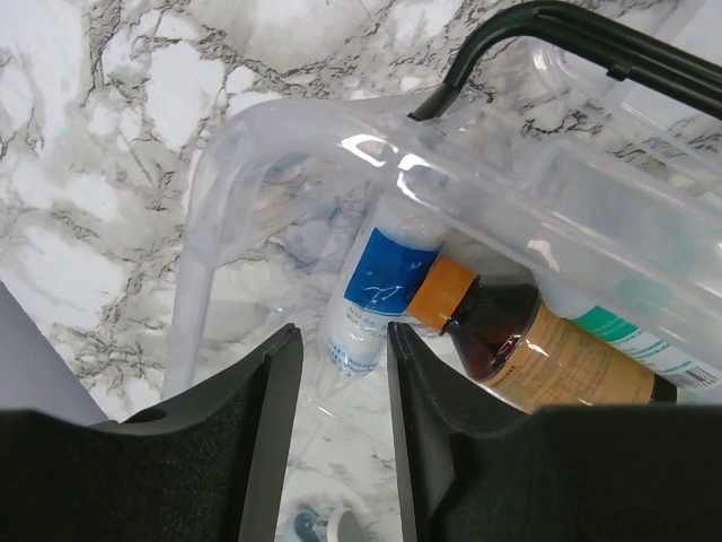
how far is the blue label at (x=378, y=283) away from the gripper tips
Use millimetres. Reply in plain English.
Straight-line range from the fingertips to the blue label at (x=378, y=283): 34 mm.
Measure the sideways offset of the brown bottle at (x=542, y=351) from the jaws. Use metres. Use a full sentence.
The sideways correction needed to align the end effector with the brown bottle at (x=542, y=351) is 0.070 m to the right.
